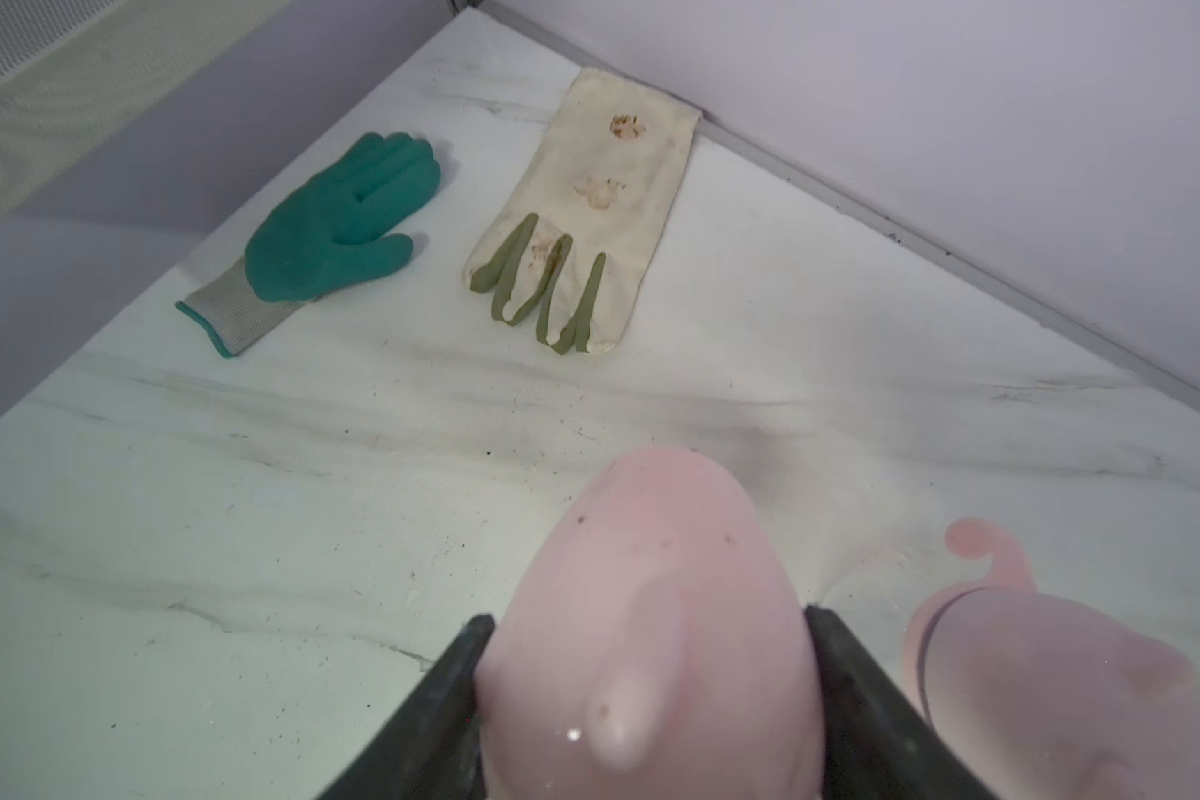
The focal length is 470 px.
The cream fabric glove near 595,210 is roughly 13.7 cm across.
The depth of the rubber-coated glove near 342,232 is 38.8 cm.
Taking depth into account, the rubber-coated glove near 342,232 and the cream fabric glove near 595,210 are 21.0 cm apart.
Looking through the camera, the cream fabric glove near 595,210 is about 39.7 cm away.
